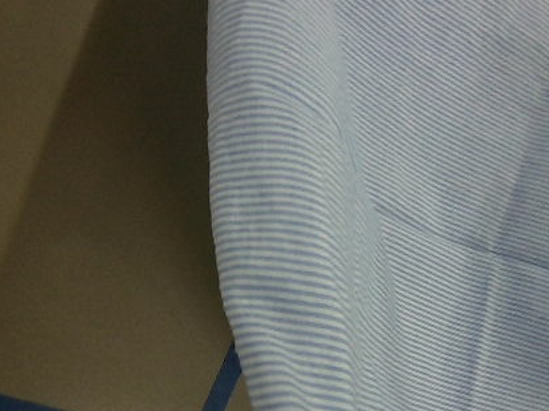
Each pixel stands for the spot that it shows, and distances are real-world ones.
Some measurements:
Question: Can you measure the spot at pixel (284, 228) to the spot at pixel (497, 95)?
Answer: 7.2 in.

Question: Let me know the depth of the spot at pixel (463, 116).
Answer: 11.9 in.

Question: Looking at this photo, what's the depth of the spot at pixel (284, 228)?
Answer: 7.3 in.

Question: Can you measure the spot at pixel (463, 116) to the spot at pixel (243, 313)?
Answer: 6.9 in.

